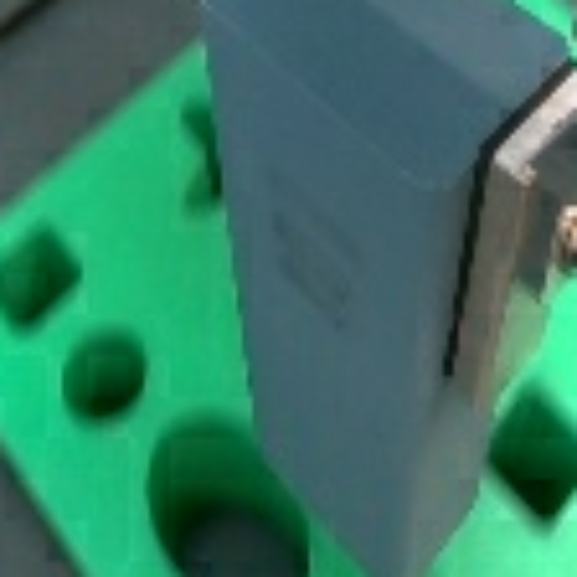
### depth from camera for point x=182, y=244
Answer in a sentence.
The distance from the camera to point x=182, y=244 is 11 in.

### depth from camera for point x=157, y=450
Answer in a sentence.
The distance from the camera to point x=157, y=450 is 9 in.

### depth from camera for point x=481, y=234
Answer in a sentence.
The distance from the camera to point x=481, y=234 is 5 in.

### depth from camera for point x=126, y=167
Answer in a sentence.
The distance from the camera to point x=126, y=167 is 11 in.

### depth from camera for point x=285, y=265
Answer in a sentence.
The distance from the camera to point x=285, y=265 is 6 in.

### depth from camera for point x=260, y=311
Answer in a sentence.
The distance from the camera to point x=260, y=311 is 6 in.

